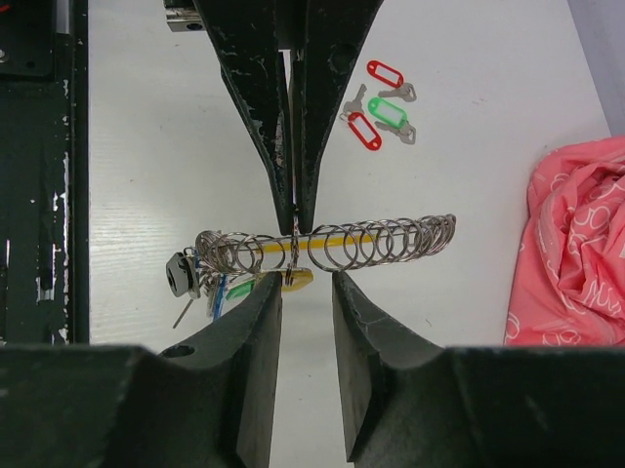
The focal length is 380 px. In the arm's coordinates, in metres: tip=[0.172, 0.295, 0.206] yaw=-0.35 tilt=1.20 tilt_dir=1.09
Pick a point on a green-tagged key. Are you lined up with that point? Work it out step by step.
Green-tagged key: pixel (385, 111)
Going straight down, the gripper lands at: (233, 315)
Gap right in the image: about 0.157 m
Gap up in the image: about 0.233 m
Image right, in the arm's axes = (cos(yaw), sin(yaw)) = (cos(-0.35), sin(-0.35)) = (0.939, -0.343)
Image up, in the arm's axes = (-sin(yaw), cos(yaw)) = (0.343, 0.939)
Move = gap right * image right + gap up * image up = 0.157 * (0.939, -0.343) + 0.233 * (0.343, 0.939) = (0.227, 0.165) m
Goal = tip + move = (0.172, 0.295) + (0.227, 0.165) = (0.399, 0.460) m
Distance to move = sqrt(0.227^2 + 0.165^2) = 0.281 m
Lined up (within 0.02 m)? 0.281 >= 0.02, so no
